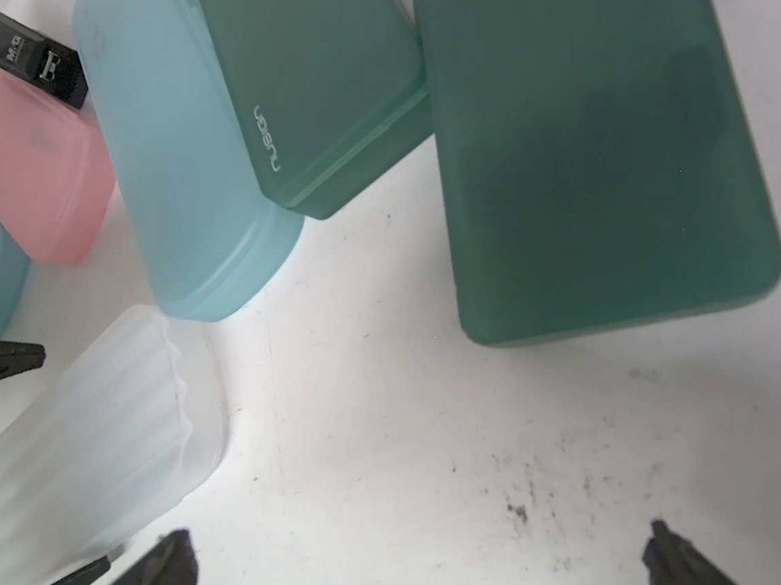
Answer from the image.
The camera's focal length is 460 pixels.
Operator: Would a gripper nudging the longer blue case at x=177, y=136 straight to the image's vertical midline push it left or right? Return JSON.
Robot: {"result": "right"}
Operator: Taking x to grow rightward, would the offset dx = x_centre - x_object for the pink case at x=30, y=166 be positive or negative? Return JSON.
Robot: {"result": "positive"}
